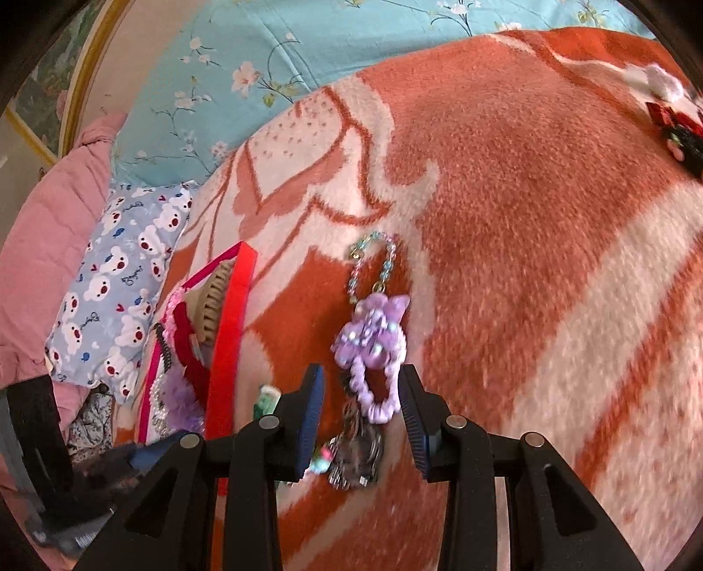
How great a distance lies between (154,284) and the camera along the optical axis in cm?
48.9

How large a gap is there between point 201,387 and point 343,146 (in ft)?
1.095

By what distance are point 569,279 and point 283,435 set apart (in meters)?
0.153

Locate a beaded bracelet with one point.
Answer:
(374, 263)

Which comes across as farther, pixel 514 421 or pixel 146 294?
pixel 146 294

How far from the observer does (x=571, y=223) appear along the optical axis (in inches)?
4.82

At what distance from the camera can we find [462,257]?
6.72 inches

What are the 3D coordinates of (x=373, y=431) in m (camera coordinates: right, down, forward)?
(0.010, 0.078, 0.150)

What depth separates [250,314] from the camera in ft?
0.900

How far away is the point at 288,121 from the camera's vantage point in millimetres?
357

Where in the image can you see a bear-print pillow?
[118,286]

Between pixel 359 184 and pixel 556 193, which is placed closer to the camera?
pixel 556 193

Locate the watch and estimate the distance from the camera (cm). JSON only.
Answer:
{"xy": [358, 447], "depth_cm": 14.6}

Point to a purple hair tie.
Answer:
(371, 351)

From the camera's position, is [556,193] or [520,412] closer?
[520,412]

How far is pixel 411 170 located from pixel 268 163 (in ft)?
0.896

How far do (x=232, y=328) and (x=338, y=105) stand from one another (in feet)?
1.087

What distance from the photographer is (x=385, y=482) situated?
0.420ft

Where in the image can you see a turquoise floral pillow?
(263,66)

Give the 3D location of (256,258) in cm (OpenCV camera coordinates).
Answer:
(-12.7, -5.5, 32.4)

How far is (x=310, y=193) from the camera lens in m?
0.315

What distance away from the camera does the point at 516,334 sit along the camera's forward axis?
0.123 m
